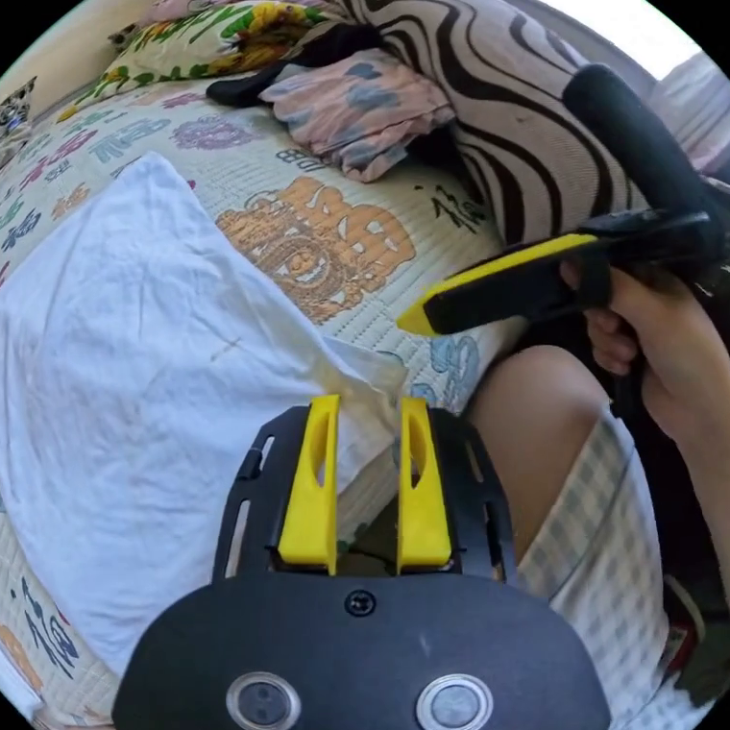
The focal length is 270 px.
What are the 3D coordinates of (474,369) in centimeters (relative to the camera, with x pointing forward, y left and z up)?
(23.3, -9.9, -0.3)

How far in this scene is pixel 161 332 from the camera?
15.3 cm

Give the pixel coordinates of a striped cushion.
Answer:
[517,85]

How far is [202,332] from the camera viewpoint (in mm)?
161

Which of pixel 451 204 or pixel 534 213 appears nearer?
pixel 534 213

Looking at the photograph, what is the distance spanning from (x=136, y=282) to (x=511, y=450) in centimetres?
30.1

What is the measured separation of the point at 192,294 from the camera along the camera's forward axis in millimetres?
166

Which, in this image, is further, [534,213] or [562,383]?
[534,213]

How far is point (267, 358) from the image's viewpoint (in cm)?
16.9

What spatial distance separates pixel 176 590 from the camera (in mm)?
105

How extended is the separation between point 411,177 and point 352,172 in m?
0.09

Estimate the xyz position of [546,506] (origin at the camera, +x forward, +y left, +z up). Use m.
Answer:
(0.129, -0.113, -0.085)

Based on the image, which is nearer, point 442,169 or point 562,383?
point 562,383

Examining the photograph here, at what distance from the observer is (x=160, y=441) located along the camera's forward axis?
13.3 cm

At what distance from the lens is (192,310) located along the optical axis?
16.3cm

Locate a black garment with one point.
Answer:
[305, 58]

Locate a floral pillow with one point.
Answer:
(191, 44)

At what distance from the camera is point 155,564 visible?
0.10 meters

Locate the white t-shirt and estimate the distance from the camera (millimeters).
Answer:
[134,345], 145 millimeters

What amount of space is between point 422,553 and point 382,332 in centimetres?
17.5

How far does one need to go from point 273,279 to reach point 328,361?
9.1 centimetres
